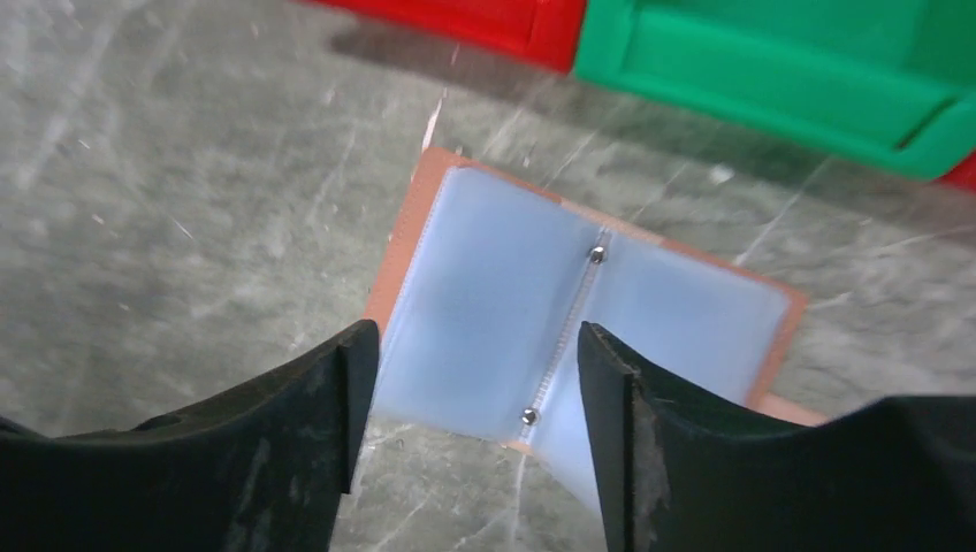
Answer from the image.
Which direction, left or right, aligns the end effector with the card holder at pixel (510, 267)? right
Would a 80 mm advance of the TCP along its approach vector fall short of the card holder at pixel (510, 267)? no
